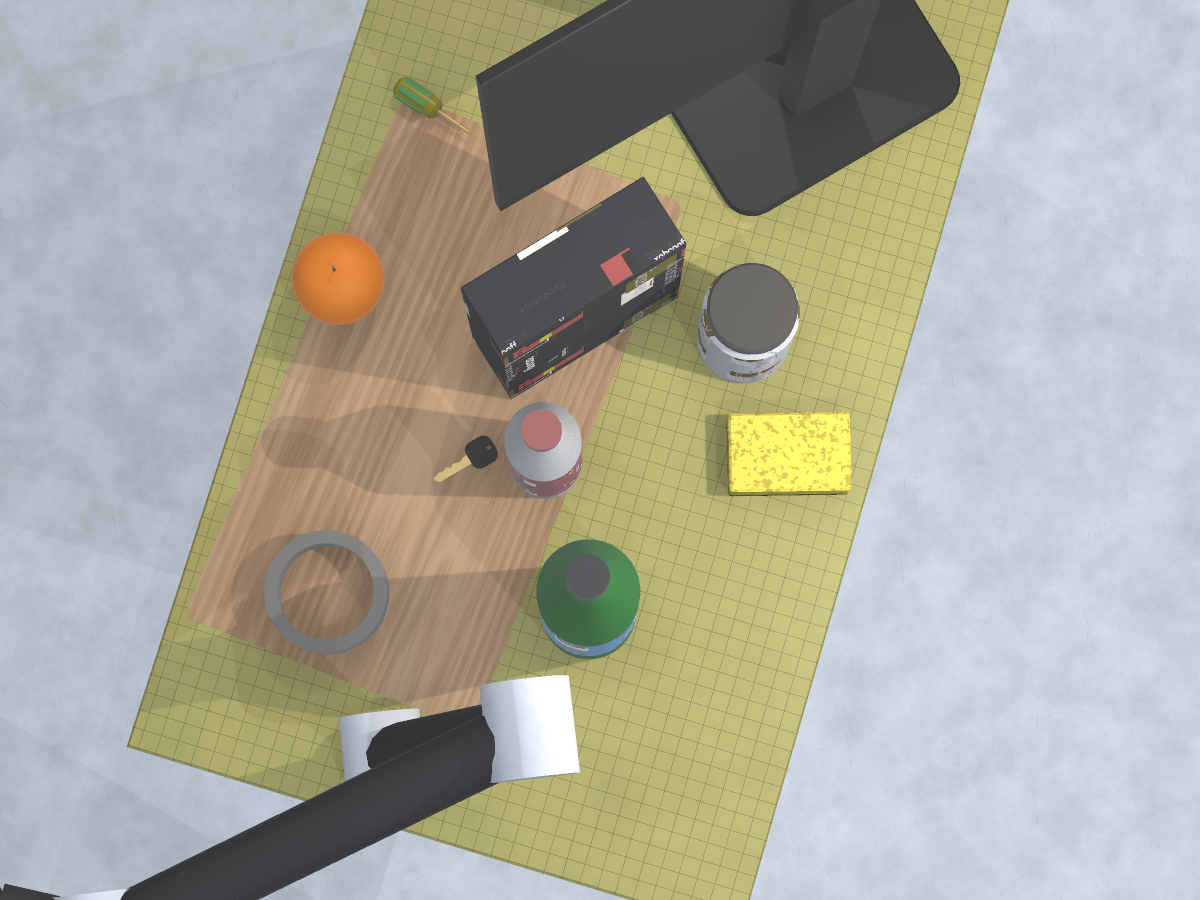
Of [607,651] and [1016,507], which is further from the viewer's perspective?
[1016,507]

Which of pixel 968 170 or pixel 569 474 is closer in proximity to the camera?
pixel 569 474

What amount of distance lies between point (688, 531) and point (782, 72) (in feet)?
1.258

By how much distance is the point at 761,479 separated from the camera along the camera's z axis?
213.5 cm

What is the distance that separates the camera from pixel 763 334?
2.044 m

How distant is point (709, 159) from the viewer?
86.25 inches

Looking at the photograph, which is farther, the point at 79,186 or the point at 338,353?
the point at 79,186

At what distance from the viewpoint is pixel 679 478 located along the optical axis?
216.4cm

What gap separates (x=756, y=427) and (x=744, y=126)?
25.1 centimetres

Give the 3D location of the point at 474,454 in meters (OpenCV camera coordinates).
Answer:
(-0.101, 0.004, 2.162)

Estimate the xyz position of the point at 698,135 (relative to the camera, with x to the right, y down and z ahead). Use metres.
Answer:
(0.080, -0.256, 2.193)

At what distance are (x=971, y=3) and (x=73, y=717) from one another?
137.0 centimetres

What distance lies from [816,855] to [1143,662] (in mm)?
427

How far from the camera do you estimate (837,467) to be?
2.136 m

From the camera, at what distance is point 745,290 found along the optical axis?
2049 mm

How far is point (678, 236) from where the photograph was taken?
1.981 metres

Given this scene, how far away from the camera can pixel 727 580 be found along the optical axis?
7.064ft
